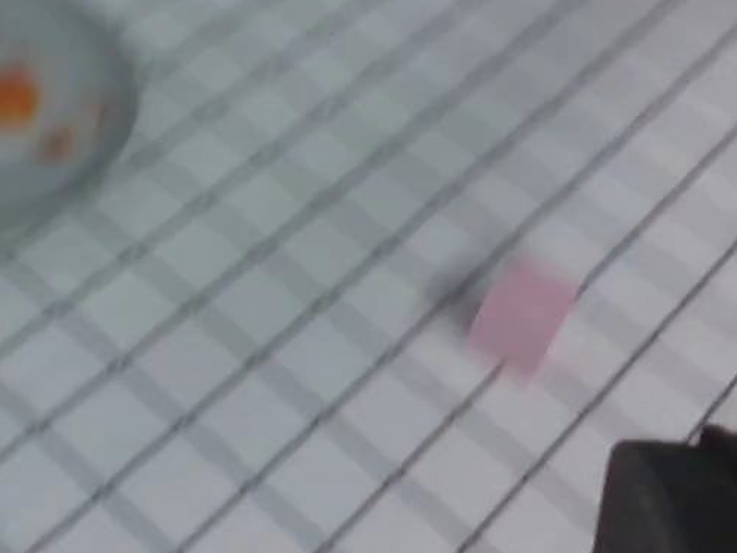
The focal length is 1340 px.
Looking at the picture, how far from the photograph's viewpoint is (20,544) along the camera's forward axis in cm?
51.5

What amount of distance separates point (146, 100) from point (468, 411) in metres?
0.235

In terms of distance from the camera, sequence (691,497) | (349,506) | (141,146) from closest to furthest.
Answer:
(691,497), (349,506), (141,146)

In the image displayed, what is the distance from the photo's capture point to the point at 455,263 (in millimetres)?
671

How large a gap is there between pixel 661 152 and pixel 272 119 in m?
0.212

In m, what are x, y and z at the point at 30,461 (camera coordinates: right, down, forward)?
(-0.138, 0.076, 0.541)

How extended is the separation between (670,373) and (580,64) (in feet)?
0.707

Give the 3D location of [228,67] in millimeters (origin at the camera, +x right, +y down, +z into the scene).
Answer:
(-76, -114, 727)

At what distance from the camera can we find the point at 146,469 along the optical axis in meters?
0.553

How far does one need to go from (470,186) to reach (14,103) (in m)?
0.238

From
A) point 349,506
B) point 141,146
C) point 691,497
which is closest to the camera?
point 691,497

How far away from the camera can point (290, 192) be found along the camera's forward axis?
677mm

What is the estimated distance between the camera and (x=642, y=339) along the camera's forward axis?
0.664 meters

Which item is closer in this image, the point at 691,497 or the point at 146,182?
the point at 691,497

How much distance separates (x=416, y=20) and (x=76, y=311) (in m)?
0.300

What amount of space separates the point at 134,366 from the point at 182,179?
120 millimetres

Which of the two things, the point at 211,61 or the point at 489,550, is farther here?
the point at 211,61

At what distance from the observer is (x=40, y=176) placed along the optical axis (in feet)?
2.077

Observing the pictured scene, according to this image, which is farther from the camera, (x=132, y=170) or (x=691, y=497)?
(x=132, y=170)

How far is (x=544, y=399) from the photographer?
628 millimetres

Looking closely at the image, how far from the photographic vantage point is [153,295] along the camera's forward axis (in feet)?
2.015

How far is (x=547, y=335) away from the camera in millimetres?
615

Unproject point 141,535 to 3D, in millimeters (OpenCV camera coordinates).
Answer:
(-90, 103, 532)
